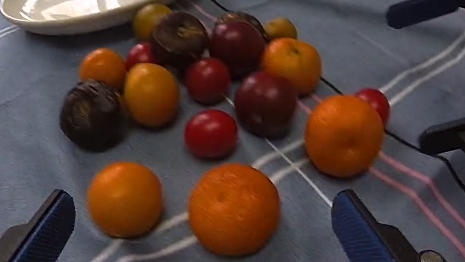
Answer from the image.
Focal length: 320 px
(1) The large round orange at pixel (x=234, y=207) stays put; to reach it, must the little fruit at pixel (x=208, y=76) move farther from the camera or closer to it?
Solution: closer
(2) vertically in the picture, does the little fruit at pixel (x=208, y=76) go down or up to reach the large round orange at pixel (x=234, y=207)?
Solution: down
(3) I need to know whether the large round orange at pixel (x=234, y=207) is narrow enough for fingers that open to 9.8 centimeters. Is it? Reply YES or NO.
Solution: YES
